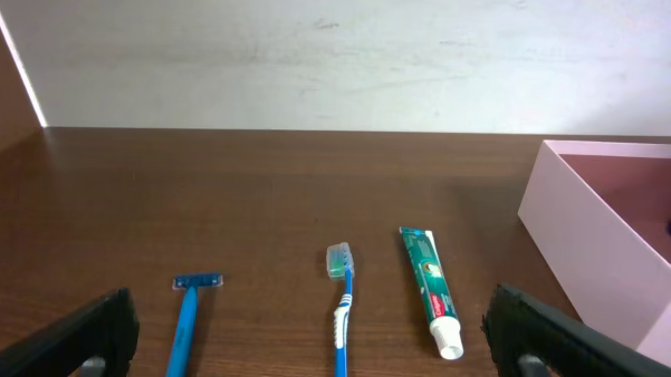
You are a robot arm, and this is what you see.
From the end effector fingertips to the razor at pixel (x=188, y=315) it is 9 inches.
